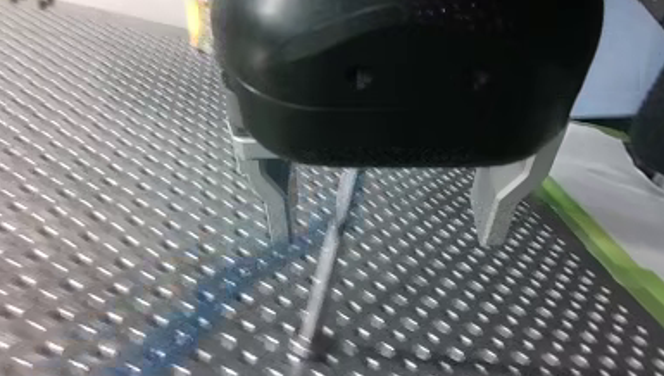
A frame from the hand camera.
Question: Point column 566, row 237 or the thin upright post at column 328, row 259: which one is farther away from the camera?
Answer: point column 566, row 237

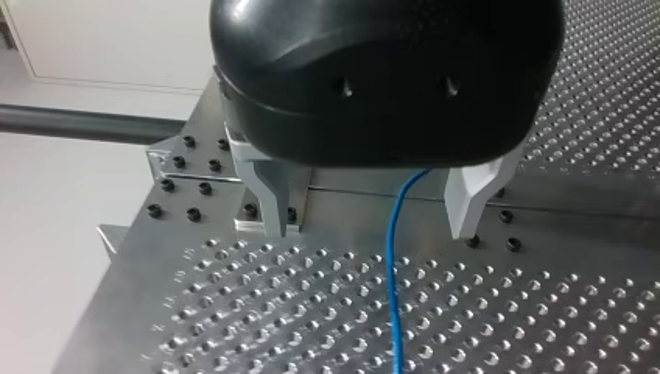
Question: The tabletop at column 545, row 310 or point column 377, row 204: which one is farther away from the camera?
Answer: point column 377, row 204

